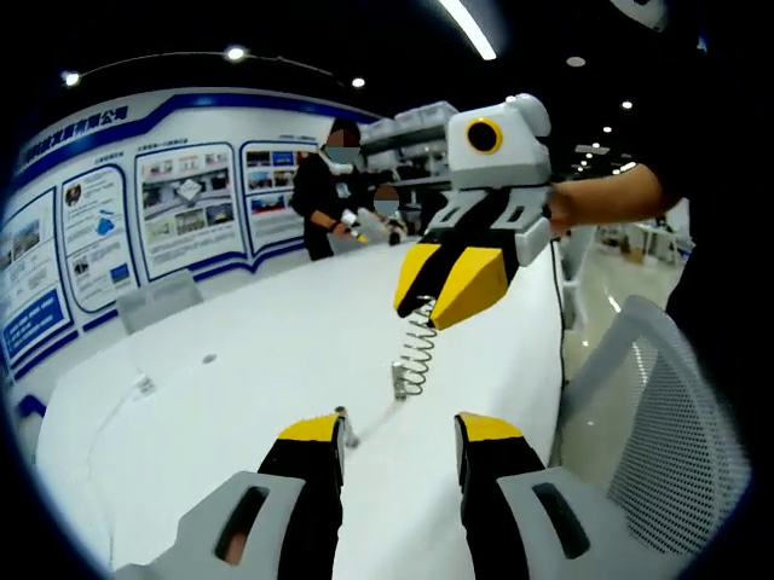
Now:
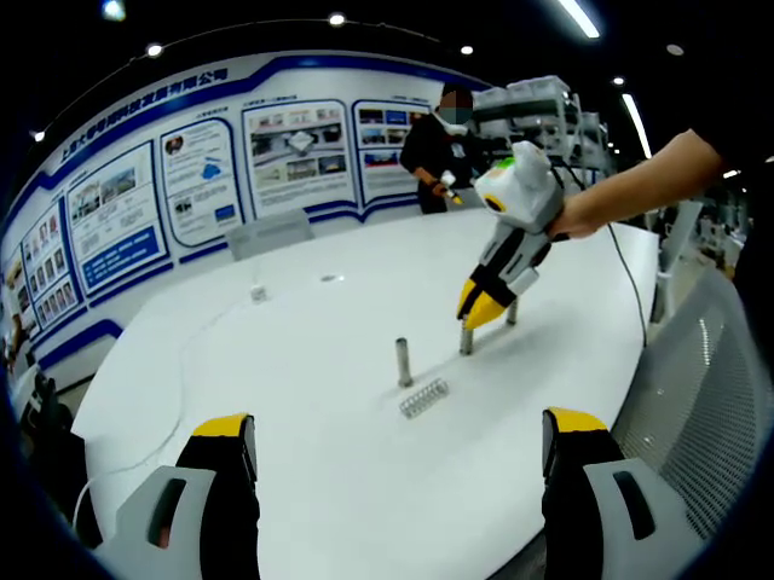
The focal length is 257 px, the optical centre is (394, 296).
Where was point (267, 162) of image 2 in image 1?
[157, 215]
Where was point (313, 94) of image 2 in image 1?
[203, 137]
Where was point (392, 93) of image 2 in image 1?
[280, 132]
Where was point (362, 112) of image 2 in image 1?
[249, 155]
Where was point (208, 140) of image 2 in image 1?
[103, 190]
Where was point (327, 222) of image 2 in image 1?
[219, 277]
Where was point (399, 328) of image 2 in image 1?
[279, 422]
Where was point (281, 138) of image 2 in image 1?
[170, 187]
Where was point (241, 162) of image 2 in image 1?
[133, 215]
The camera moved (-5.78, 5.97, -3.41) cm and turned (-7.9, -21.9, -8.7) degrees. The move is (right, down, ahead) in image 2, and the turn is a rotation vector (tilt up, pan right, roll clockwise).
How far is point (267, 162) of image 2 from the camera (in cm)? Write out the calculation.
Match in image 1: (157, 215)
Lens distortion: too large to triangulate
Estimated depth ~ 174.4 cm
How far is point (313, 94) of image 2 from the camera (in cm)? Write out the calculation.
Match in image 1: (203, 137)
Lens distortion: too large to triangulate
Estimated depth ~ 168.9 cm
